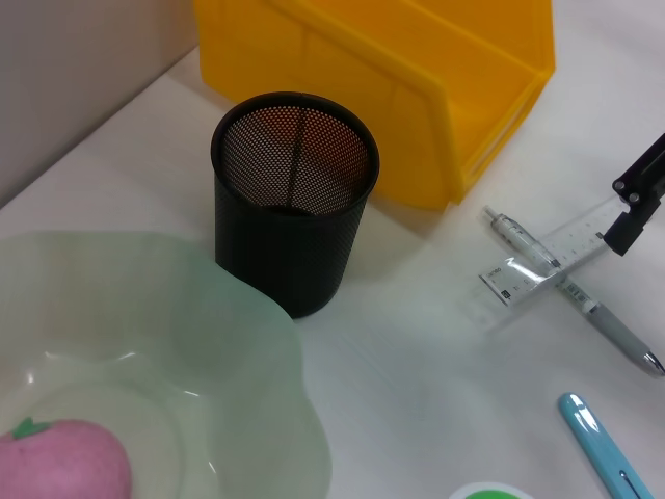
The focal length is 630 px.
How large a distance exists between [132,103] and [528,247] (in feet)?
0.959

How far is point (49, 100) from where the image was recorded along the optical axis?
15.20 inches

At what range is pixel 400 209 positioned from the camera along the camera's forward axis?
0.436 m

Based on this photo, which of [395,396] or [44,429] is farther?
[395,396]

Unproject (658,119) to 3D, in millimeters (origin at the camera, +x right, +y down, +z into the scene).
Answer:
(272, -109, 523)

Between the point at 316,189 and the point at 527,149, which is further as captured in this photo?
the point at 527,149

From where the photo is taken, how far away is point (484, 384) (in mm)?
373

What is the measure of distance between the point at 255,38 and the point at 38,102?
0.135m

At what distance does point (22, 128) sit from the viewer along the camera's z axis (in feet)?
1.239

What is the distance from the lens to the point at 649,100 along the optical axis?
0.534 m

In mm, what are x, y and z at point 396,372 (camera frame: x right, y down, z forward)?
(42, 71, 369)

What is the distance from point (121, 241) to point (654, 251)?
1.166ft

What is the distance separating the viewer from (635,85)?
0.542 meters

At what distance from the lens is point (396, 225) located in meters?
0.428

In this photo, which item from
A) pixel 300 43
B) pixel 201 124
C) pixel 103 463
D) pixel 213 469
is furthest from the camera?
pixel 201 124

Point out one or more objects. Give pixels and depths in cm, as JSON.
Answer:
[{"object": "pen holder", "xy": [293, 199], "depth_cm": 40.3}, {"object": "ruler", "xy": [540, 261], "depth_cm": 41.4}]

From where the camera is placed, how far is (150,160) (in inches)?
16.86
